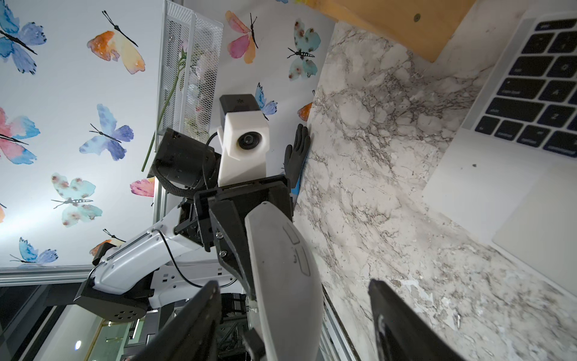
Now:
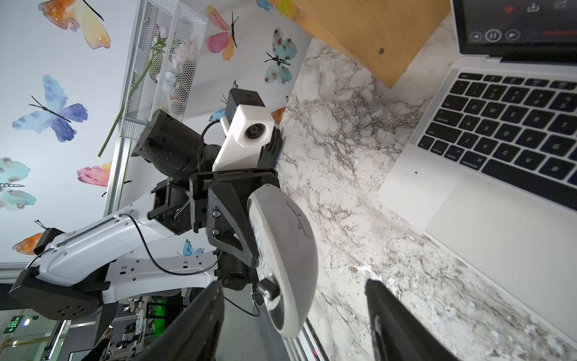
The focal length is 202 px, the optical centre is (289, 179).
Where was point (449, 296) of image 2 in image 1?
[535, 332]
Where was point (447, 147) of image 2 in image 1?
[521, 128]
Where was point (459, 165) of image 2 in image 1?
[542, 152]
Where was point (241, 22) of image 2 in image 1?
[260, 22]
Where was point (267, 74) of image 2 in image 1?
[290, 71]
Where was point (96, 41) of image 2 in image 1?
[133, 66]
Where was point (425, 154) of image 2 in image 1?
[486, 140]
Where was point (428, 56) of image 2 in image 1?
[484, 11]
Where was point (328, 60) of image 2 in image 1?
[355, 43]
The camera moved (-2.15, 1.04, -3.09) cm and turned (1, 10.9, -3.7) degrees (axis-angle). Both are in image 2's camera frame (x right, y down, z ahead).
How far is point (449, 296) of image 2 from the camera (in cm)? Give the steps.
Match in image 1: (535, 332)
Lens distortion: small, but non-square pixels can throw off triangulation
Depth ~ 24.2 cm
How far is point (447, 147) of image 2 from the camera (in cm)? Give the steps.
Match in image 1: (521, 128)
Lens distortion: small
Without the rotation = (521, 128) rotated by (-1, -10.9, 3.7) degrees = (449, 151)
Shift in y = 151 - 147 = 4 px, too small to triangulate
Depth ~ 26.6 cm
